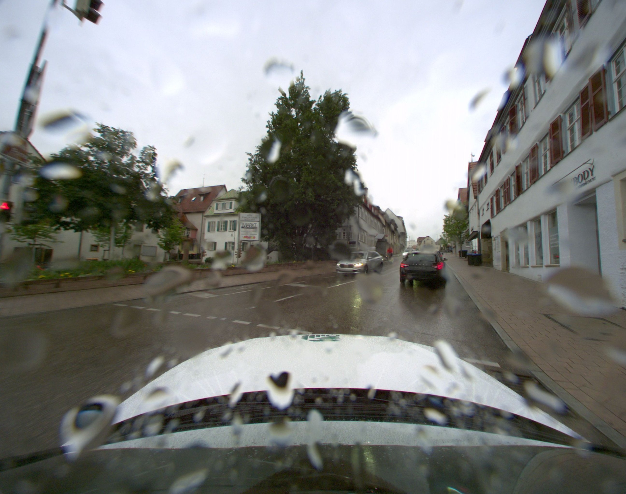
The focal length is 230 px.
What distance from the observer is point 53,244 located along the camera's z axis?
19.5 meters

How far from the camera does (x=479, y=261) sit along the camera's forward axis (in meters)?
20.6

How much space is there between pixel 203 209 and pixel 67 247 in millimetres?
25869

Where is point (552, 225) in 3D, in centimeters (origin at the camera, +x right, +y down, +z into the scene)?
(931, -77, 928)

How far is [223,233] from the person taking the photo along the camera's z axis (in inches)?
1431

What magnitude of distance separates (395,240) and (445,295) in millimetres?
65012

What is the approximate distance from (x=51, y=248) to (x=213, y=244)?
19743 mm

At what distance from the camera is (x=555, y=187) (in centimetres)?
838

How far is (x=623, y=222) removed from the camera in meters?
5.61

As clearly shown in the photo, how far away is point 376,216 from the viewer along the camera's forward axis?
42639 mm

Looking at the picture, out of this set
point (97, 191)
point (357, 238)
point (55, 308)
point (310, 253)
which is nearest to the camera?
point (55, 308)

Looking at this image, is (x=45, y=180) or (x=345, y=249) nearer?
(x=45, y=180)

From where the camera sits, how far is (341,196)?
65.7 ft

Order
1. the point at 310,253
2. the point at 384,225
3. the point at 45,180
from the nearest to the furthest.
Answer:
the point at 45,180
the point at 310,253
the point at 384,225

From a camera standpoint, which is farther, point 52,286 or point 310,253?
point 310,253

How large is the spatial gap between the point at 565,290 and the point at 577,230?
200cm

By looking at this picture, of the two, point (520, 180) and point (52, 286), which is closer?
point (52, 286)

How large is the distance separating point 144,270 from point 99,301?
15.2 feet

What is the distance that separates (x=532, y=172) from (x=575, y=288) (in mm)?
5338

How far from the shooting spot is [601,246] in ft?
20.4

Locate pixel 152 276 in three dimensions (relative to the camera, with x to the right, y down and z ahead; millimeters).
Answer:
(-7174, 1311, 10220)

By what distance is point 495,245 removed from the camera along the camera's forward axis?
16787 mm

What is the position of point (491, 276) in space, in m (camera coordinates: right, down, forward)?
(8.81, 1.56, 11.84)
